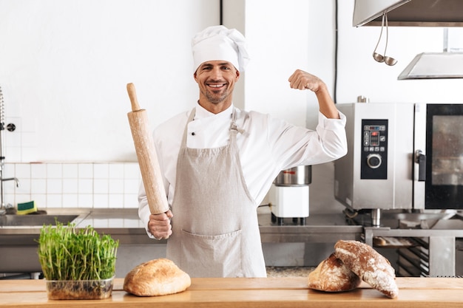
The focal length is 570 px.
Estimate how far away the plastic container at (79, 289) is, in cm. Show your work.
Edges: (46, 290), (112, 287)
Actual size ≈ 16.7 cm
Size in pixels = √((112 − 46)² + (290 − 287)²) = 66 px
Depth = focal length × actual size ÷ size in pixels = 570 × 16.7 ÷ 66 = 144.2 cm
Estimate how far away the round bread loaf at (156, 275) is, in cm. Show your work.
Edges: (122, 287), (190, 277)
Actual size ≈ 18.3 cm
Size in pixels = √((190 − 122)² + (287 − 277)²) = 69 px
Depth = focal length × actual size ÷ size in pixels = 570 × 18.3 ÷ 69 = 151.2 cm
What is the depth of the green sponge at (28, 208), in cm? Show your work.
Edges: (16, 211), (37, 208)
Actual size ≈ 12.8 cm
Size in pixels = √((37 − 16)² + (211 − 208)²) = 21 px
Depth = focal length × actual size ÷ size in pixels = 570 × 12.8 ÷ 21 = 347.4 cm
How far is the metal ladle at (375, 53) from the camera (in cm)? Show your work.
Edges: (383, 14), (381, 63)
Actual size ≈ 15.9 cm
Size in pixels = √((383 − 381)² + (63 − 14)²) = 49 px
Depth = focal length × actual size ÷ size in pixels = 570 × 15.9 ÷ 49 = 185.0 cm
